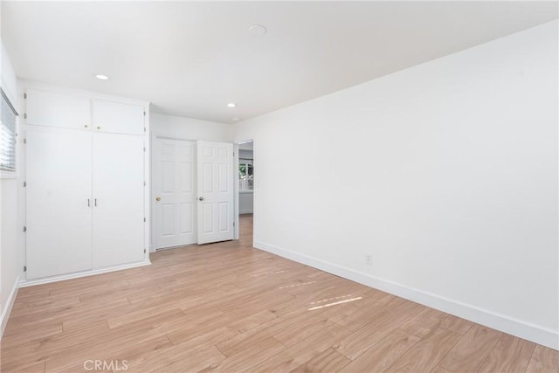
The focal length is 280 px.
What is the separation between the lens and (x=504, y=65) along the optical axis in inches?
92.1

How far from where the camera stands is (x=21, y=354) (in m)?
2.02

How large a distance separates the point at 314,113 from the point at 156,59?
2.19m

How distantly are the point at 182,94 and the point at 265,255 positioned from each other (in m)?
2.83

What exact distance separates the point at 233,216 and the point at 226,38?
4.11m

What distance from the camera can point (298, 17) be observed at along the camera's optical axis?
2.04 meters

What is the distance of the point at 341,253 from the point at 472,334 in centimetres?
162

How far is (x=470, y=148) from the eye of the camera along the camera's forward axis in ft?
8.30

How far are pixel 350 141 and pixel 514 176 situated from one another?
67.6 inches

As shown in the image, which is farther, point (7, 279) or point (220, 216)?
point (220, 216)

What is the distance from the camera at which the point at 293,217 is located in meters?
4.48

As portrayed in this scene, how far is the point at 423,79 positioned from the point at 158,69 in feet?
9.12

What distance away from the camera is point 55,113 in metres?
3.48

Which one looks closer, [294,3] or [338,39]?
[294,3]

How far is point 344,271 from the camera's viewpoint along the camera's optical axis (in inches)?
143

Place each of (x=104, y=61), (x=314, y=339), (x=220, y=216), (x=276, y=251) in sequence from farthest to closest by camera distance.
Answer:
1. (x=220, y=216)
2. (x=276, y=251)
3. (x=104, y=61)
4. (x=314, y=339)

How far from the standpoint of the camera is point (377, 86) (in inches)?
128

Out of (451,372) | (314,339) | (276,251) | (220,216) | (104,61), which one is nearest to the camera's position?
(451,372)

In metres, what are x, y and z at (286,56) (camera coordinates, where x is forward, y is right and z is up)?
(2.68, 0.06, 1.25)

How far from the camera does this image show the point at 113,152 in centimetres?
387

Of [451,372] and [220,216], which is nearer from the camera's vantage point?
[451,372]

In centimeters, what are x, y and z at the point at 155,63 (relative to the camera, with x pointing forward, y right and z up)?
(283, -126, 125)

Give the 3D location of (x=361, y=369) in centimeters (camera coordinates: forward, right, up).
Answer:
(187, 55, -123)
